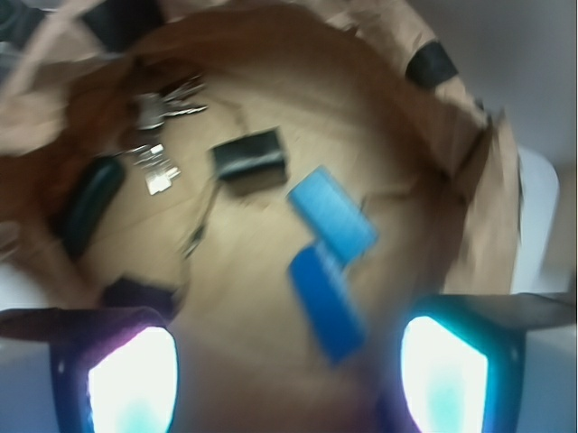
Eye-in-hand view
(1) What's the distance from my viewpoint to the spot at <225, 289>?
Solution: Estimated at 8.7 in.
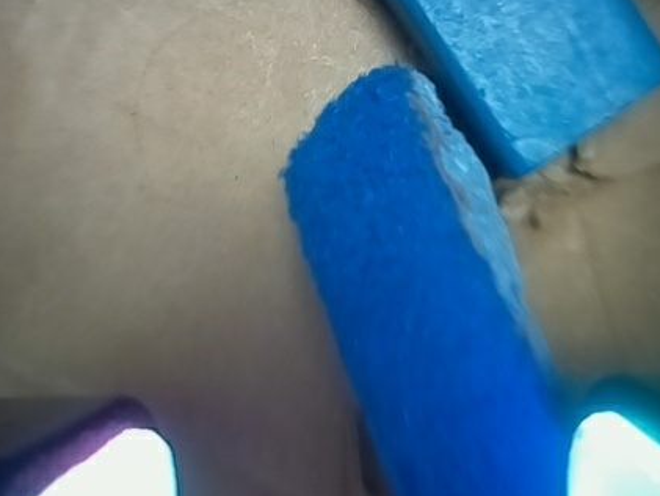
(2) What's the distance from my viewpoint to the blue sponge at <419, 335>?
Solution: Estimated at 3.2 in.
